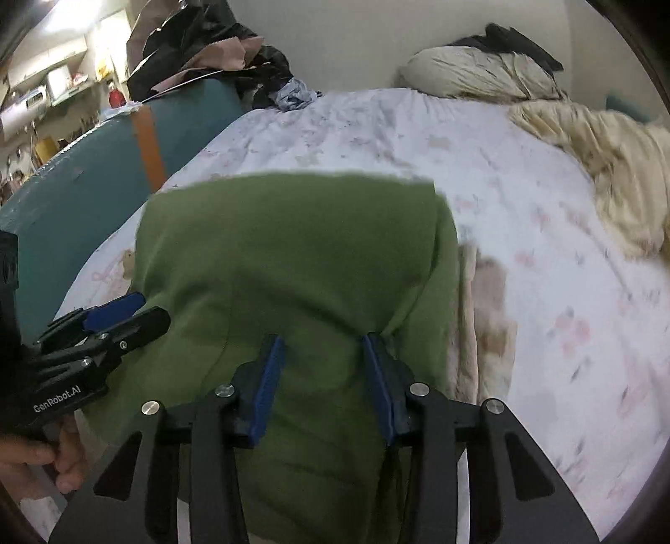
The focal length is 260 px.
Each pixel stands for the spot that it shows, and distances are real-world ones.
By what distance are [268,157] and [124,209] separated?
291 millimetres

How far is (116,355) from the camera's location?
106 mm

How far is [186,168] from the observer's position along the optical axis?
45.1 centimetres

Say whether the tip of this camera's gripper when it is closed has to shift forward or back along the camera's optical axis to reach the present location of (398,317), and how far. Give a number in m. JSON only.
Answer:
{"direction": "back", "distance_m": 0.021}

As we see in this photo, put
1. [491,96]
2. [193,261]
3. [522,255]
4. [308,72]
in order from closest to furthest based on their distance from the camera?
[193,261] → [522,255] → [491,96] → [308,72]

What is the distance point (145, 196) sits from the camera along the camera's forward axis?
0.410 meters

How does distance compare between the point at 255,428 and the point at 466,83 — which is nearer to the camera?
the point at 255,428

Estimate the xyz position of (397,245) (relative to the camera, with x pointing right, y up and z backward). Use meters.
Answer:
(0.034, 0.015, -0.117)

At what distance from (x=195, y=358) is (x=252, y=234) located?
74 millimetres

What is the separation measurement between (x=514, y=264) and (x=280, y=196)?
19.1 centimetres

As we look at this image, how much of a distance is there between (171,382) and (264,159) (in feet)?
1.318

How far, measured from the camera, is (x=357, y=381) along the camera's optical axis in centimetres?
10.6

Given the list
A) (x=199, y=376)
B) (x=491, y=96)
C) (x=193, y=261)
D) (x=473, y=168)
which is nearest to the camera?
(x=199, y=376)

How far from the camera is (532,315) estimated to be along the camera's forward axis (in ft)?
0.460

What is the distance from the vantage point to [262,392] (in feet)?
0.255

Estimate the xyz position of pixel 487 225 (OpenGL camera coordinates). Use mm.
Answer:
(161, 52, -215)

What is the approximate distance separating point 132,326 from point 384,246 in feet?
0.491

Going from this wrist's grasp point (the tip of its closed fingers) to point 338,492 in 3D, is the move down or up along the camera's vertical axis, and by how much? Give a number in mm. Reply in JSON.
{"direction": "down", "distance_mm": 58}

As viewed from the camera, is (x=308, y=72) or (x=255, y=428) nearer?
(x=255, y=428)

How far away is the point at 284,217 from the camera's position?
134 mm

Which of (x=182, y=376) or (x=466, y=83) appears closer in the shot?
(x=182, y=376)

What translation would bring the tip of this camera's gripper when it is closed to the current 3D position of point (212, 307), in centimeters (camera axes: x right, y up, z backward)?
(-6.2, 2.0, -0.1)

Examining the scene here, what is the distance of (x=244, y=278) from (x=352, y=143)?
39.4 cm

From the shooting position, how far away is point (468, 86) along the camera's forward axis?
1.845 feet

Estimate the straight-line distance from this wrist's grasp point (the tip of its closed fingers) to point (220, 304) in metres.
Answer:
0.061

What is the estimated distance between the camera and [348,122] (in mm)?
529

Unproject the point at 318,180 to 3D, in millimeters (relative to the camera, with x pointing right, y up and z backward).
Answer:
(-4, 58, -145)
